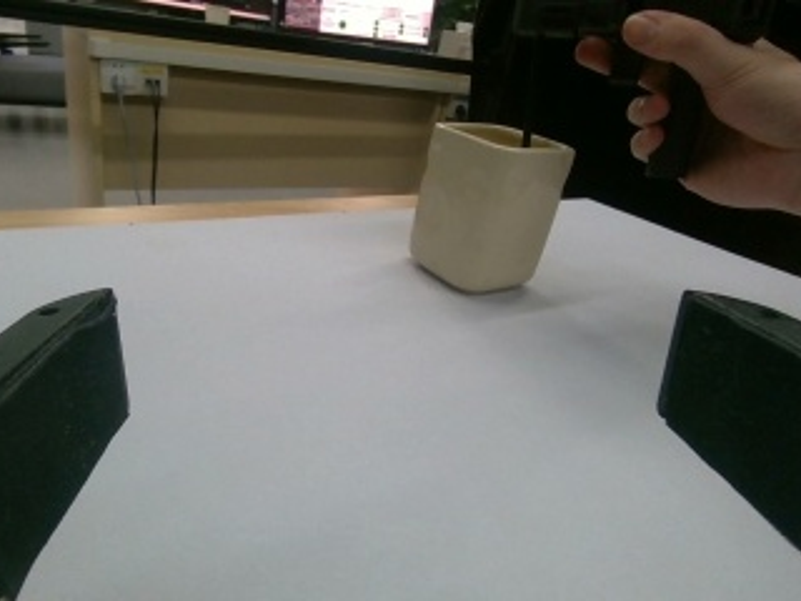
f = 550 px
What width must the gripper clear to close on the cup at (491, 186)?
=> 95 mm
